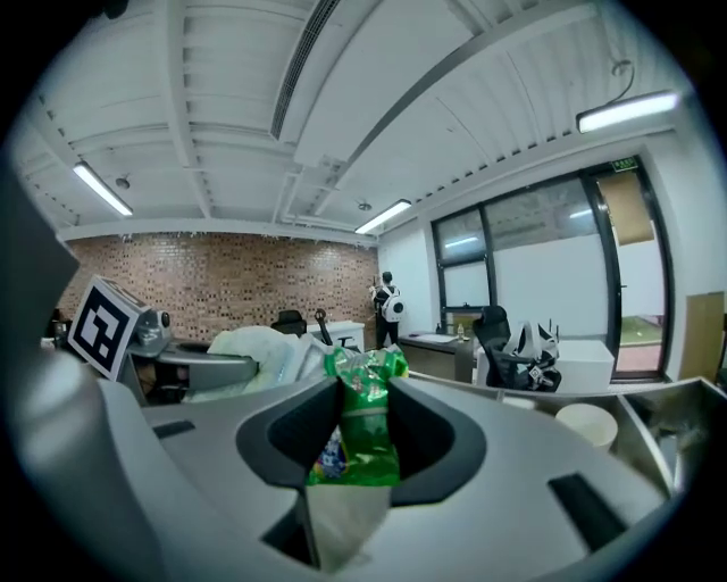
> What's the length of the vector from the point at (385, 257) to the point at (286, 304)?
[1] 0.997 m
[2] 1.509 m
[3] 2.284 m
3
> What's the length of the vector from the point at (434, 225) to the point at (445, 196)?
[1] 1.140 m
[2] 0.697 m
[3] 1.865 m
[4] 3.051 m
2
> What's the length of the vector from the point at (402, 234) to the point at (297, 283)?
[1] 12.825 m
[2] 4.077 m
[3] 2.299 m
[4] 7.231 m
3
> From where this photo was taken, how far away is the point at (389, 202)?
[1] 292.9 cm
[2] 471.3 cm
1
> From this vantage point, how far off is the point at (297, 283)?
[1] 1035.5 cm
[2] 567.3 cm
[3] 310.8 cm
3
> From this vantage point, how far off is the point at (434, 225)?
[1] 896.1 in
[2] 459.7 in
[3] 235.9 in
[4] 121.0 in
4
